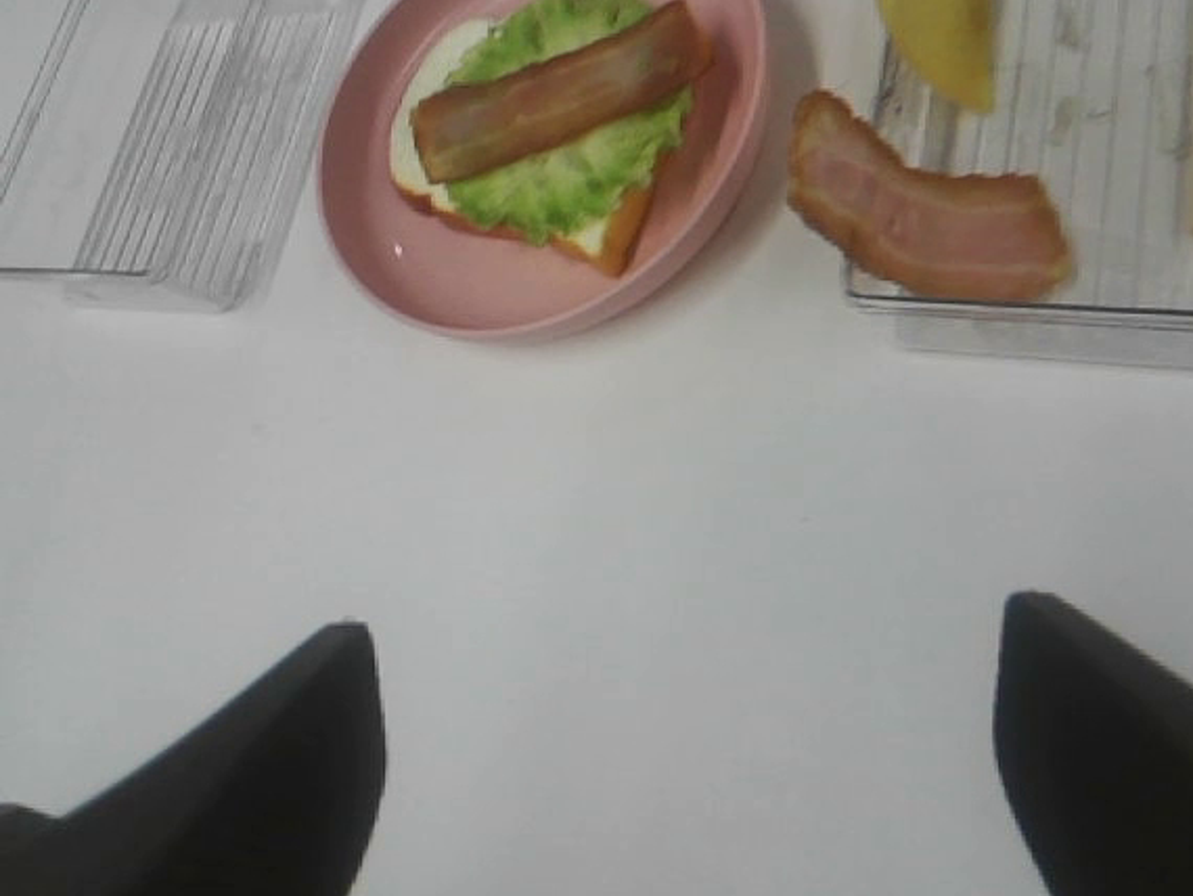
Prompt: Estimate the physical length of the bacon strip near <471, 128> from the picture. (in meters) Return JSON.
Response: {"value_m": 0.127}

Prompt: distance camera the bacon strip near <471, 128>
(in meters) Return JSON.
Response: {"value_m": 0.429}

